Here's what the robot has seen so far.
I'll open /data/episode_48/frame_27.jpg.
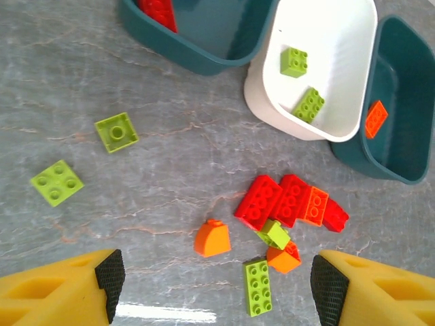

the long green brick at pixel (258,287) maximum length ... 0.064 meters
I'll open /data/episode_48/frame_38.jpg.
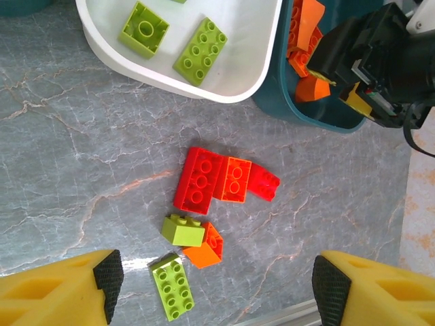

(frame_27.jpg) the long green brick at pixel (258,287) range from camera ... 0.328 meters
